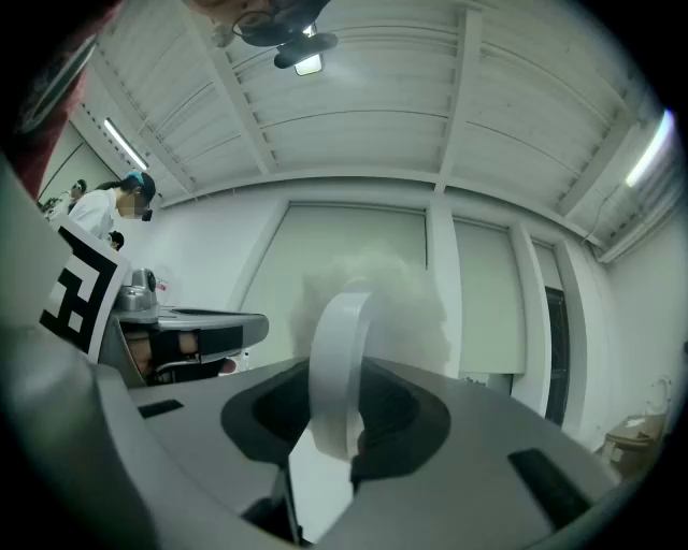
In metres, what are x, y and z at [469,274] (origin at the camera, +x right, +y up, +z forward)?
(1.077, 0.009, 1.161)

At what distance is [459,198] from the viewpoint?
126.9 centimetres

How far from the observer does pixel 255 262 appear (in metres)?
1.42

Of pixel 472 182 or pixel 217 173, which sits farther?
pixel 217 173

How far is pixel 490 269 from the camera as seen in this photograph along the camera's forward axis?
1146 millimetres

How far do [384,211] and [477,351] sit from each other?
1.49 metres

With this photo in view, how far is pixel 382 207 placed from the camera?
155.1 cm

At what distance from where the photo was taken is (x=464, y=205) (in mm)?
1255

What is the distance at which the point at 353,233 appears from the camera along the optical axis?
1.47 m

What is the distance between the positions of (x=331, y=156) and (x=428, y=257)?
4.453 feet

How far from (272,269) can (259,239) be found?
1.065ft

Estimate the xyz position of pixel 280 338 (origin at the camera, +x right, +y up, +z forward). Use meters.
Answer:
(-0.470, -0.485, 1.149)

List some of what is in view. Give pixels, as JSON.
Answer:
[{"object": "white looped plastic handle", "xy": [339, 365]}]

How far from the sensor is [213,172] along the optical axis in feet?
5.60

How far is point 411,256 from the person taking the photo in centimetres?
130.6

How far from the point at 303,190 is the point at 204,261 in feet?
4.27

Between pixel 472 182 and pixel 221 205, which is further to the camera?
pixel 221 205
